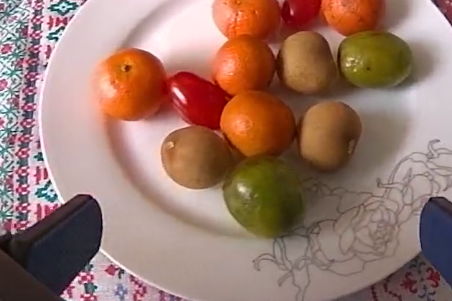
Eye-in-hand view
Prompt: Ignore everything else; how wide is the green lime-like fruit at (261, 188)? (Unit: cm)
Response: Around 3.2 centimetres

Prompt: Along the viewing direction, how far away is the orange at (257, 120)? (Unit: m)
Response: Around 0.213 metres

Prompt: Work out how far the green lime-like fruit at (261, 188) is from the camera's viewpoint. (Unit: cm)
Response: Around 19.3 centimetres

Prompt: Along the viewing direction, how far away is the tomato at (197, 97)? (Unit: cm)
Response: Around 22.8 centimetres

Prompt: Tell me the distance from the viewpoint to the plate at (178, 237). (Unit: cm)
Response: Around 20.4 centimetres

